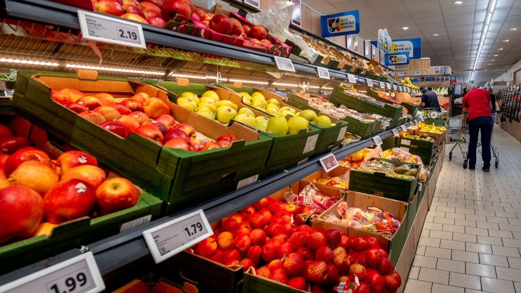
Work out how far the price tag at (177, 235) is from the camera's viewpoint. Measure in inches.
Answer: 23.9 in
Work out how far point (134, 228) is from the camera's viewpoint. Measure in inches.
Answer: 22.7 in
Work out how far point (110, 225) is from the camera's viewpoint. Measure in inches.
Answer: 21.2 in
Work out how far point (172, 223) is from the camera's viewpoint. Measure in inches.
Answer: 23.9 in
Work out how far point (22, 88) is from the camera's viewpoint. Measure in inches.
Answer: 30.7 in
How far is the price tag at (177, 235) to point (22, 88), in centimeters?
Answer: 46.5 cm
